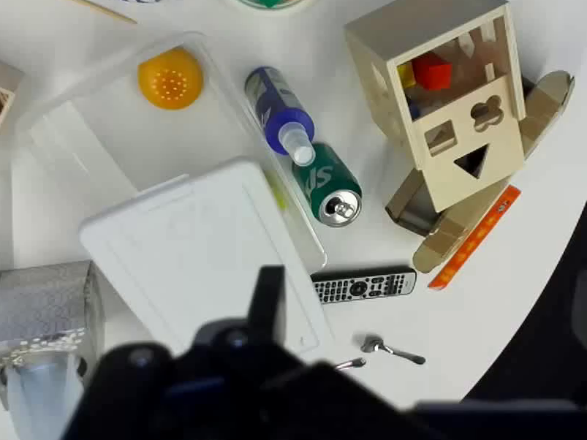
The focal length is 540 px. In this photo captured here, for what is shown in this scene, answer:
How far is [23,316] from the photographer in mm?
641

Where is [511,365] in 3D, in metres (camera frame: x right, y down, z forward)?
(0.970, 0.651, 2.327)

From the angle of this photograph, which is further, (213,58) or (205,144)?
(205,144)

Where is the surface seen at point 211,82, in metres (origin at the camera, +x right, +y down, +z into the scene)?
(-0.095, -0.161, 0.636)

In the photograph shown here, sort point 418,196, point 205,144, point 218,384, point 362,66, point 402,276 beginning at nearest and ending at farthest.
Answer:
1. point 218,384
2. point 362,66
3. point 205,144
4. point 418,196
5. point 402,276

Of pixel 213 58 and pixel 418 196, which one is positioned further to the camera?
pixel 418 196

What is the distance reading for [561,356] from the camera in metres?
2.378

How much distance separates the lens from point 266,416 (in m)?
0.097

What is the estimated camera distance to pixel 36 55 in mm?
581

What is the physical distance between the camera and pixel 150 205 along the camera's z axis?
56.6 centimetres

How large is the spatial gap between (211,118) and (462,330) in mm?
641

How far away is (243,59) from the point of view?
0.632 metres

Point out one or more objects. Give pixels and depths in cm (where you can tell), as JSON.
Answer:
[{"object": "white lid", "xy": [200, 245], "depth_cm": 61.1}, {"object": "pale cap", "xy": [297, 145], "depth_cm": 50.5}, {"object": "clear bin", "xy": [170, 142]}]

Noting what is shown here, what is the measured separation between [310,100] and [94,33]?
25.4cm

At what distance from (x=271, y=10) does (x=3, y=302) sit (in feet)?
1.516

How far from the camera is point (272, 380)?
0.315 feet

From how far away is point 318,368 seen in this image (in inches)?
3.80

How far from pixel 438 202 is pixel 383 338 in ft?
1.278
